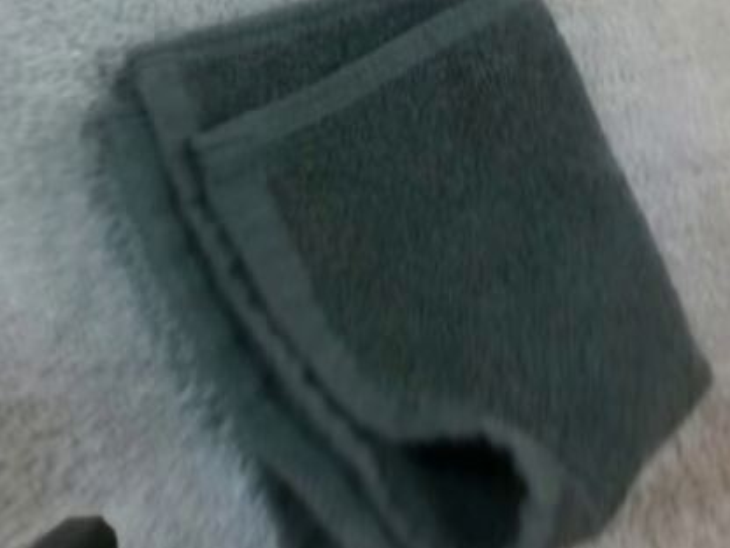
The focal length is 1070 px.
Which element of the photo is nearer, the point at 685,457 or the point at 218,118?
the point at 218,118

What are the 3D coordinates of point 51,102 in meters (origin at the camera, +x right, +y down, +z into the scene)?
(-0.072, -0.039, 0.254)

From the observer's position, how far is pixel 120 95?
0.265m

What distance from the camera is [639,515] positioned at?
1.091ft

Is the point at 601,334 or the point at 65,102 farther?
the point at 601,334

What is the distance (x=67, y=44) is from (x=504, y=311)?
5.56 inches

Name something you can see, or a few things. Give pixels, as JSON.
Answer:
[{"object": "folded dark grey-green towel", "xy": [415, 262]}]

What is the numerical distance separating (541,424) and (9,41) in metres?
0.176

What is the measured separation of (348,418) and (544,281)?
8.9cm

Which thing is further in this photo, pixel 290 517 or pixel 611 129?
pixel 611 129

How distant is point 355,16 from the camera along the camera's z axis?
31.5 cm

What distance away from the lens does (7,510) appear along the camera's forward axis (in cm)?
22.3

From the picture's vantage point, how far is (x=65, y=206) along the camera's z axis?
24.9 centimetres

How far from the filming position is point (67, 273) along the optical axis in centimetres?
24.5

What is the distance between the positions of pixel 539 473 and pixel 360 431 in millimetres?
61

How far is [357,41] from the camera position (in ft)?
1.028

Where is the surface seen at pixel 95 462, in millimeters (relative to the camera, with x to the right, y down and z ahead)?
(-59, 42, 237)

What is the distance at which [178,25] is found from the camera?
11.03 inches
